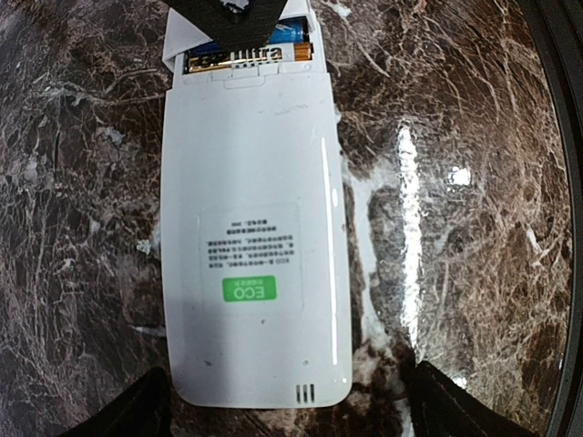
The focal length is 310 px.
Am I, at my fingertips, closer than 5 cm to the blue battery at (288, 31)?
No.
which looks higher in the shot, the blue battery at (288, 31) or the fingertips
The blue battery at (288, 31).
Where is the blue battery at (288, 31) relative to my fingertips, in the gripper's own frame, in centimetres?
Left by 0.1 cm, up by 10.8 cm, forward by 5.1 cm.
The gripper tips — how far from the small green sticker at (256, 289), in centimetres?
3.8 cm.
